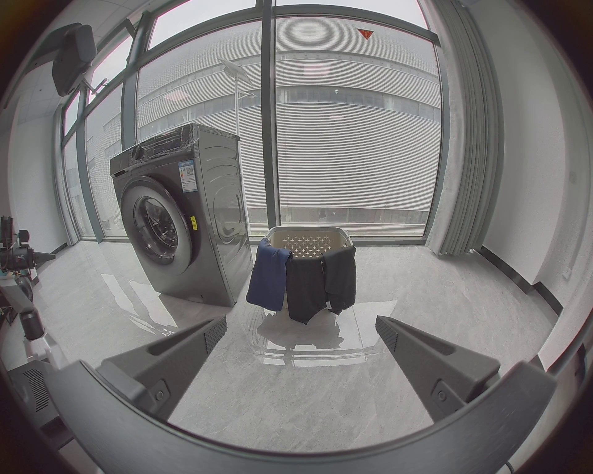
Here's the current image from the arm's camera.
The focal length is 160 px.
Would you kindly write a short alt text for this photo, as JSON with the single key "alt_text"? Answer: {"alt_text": "A washing machine and a laundry basket with clothes draped over its rim, in front of large windows"}
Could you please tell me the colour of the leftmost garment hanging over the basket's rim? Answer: Dark blue
For this image, determine the depth of the blue garment at pixel (x=269, y=275). [cm] Answer: 62.0 cm
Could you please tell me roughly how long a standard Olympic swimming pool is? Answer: A standard Olympic swimming pool is 50 metres long.
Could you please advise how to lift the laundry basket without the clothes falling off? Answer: Lift slowly and keep it level
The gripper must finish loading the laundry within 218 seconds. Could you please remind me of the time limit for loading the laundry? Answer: 218 seconds
